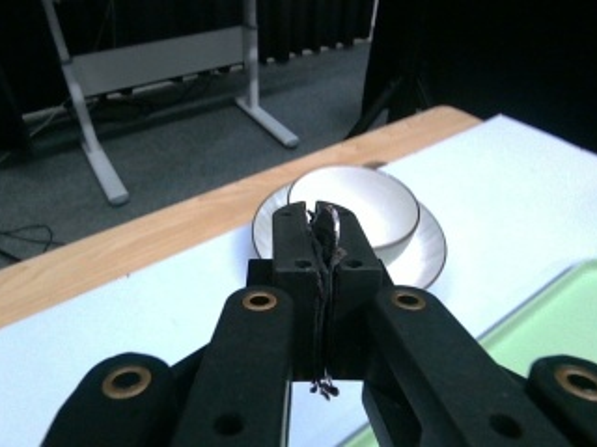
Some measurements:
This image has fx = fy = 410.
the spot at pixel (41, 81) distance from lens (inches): 70.7
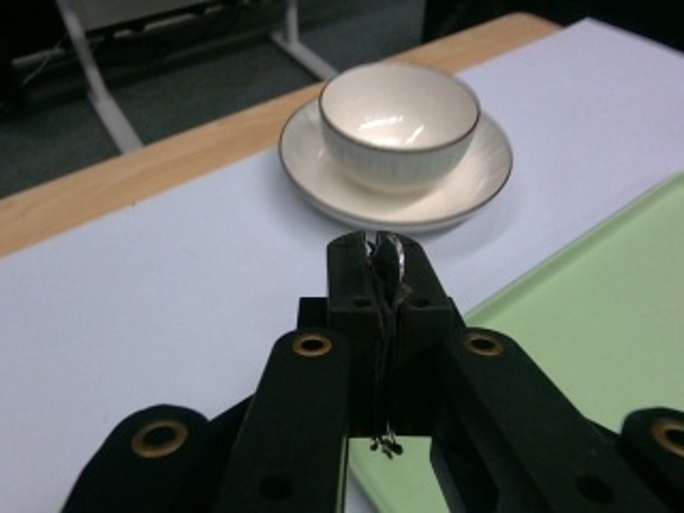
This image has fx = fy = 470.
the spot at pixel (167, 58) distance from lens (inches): 71.4
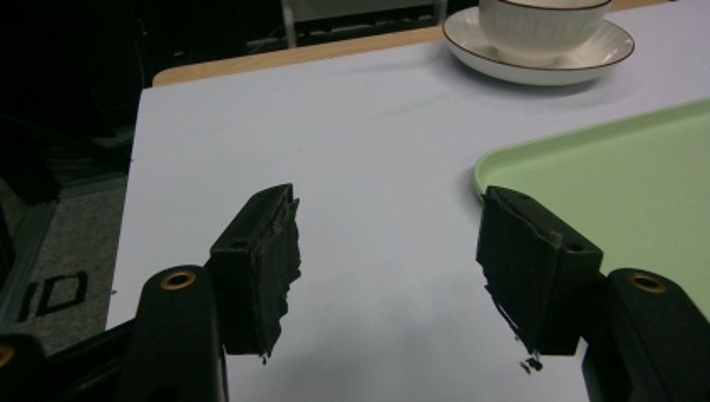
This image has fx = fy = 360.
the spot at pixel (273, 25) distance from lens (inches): 78.8
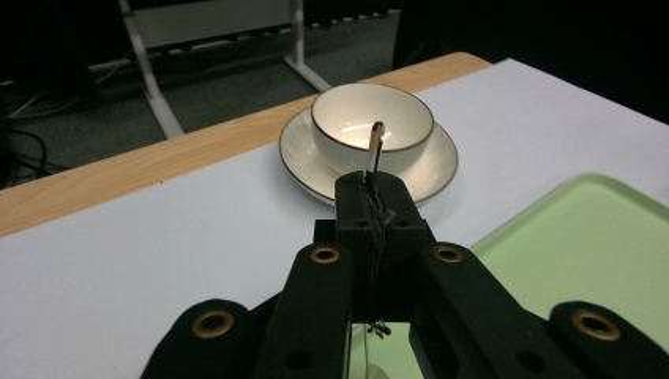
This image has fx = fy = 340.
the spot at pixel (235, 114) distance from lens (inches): 61.4
